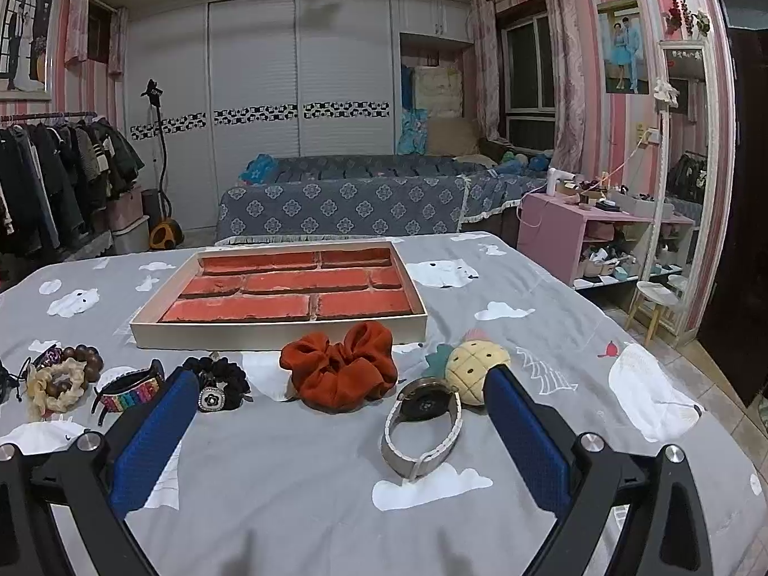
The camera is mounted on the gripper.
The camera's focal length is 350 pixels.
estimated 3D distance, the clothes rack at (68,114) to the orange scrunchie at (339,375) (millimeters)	2766
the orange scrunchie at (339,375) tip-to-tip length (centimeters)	8.4
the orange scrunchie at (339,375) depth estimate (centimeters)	26.8
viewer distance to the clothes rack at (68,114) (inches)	69.4
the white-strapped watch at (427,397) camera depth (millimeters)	243
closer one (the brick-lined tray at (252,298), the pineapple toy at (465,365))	pineapple toy
